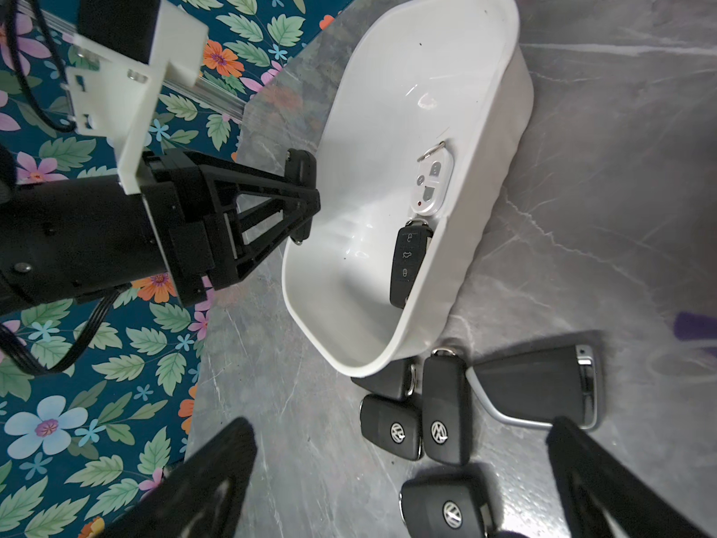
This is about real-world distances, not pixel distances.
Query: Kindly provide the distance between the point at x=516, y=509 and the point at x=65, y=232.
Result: 26.3 centimeters
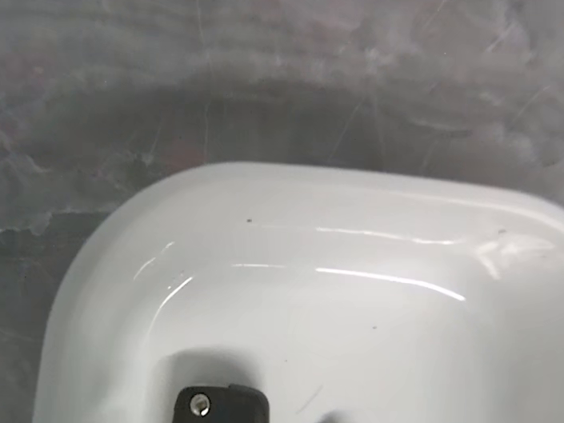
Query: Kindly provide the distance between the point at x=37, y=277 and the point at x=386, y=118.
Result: 14.3 centimeters
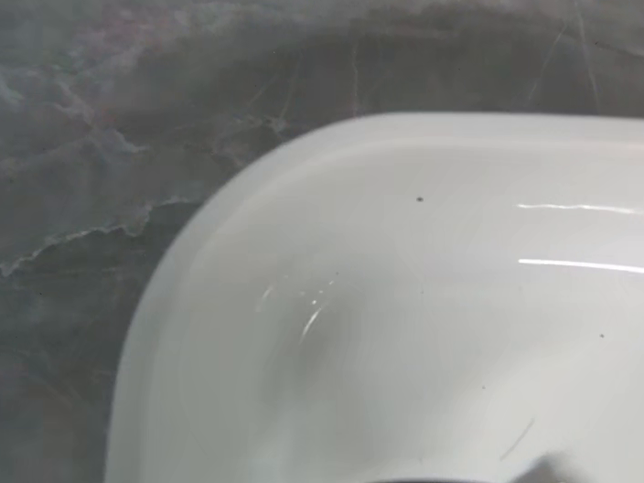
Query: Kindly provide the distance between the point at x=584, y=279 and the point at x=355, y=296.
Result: 6.3 centimeters
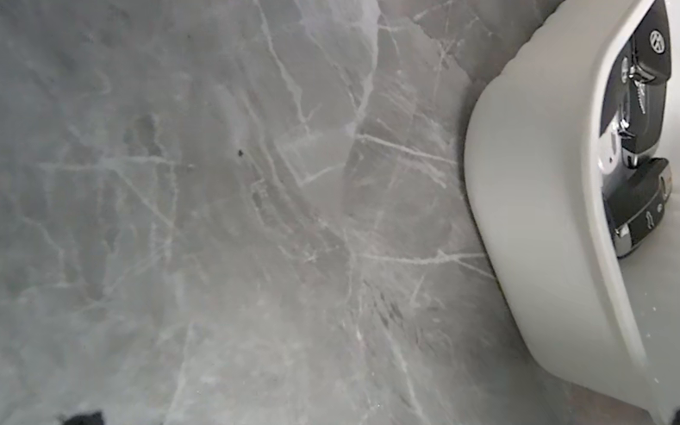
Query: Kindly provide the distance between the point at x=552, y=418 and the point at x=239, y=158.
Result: 21.0 centimeters
